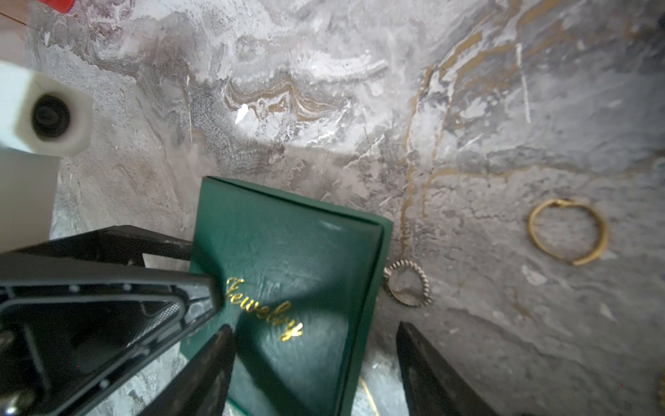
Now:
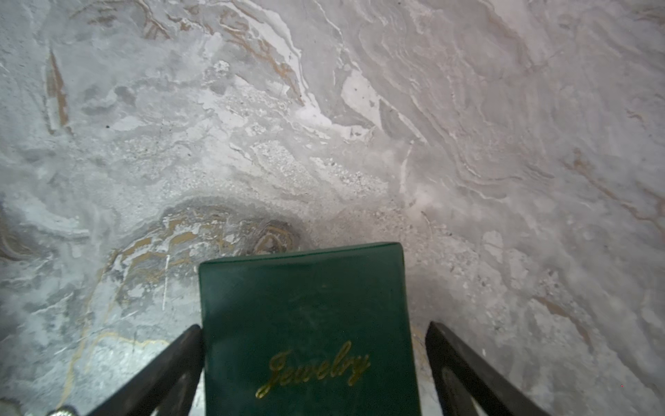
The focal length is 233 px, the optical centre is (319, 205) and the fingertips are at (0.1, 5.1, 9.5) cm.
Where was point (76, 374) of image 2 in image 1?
[412, 224]
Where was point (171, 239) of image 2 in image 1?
[519, 19]
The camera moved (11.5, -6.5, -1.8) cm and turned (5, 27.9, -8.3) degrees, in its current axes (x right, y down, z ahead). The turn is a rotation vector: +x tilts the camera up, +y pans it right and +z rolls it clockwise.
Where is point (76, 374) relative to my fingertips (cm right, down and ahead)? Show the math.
Match in image 1: (412, 224)
Lens distortion: small
With the camera's turn undone = (412, 224) rotated by (-5, -27.9, 8.3) degrees = (290, 248)
Disparity in x = 290 - 76 = 214 px
Pixels from centre = 290 - 319 = -29 px
Depth = (focal length · move right - pixels from centre · move ahead) / disparity = (233 · 11.5 - (-29) · (-1.8)) / 214 = (2679.5 - 52.2) / 214 = 2627.3 / 214 = 12.3 cm
Right of the camera ≈ -12.9 cm
Down from the camera ≈ 8.4 cm
From the fingertips = (right, down, depth) - fingertips = (-12.9, 8.4, 12.3) - (0.1, 5.1, 9.5) = (-13.0, 3.3, 2.8) cm
Would the fingertips close on that exact spot? no
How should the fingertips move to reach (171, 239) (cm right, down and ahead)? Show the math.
Match in image 1: (519, 19)
Lens distortion: small
With the camera's turn undone = (519, 19) rotated by (-5, -27.9, 8.3) degrees = (382, 103)
Disparity in x = 382 - 171 = 211 px
Pixels from centre = 382 - 319 = 63 px
Depth = (focal length · move right - pixels from centre · move ahead) / disparity = (233 · 11.5 - 63 · (-1.8)) / 211 = (2679.5 - (-113.4)) / 211 = 2792.9 / 211 = 13.2 cm
Right of the camera = (x - centre x) · depth / focal length = (171 - 319) · 13.2 / 233 = -8.4 cm
Down from the camera = (y - centre y) · depth / focal length = (239 - 205) · 13.2 / 233 = 1.9 cm
From the fingertips = (right, down, depth) - fingertips = (-8.4, 1.9, 13.2) - (0.1, 5.1, 9.5) = (-8.5, -3.2, 3.7) cm
Would the fingertips close on that exact spot? no
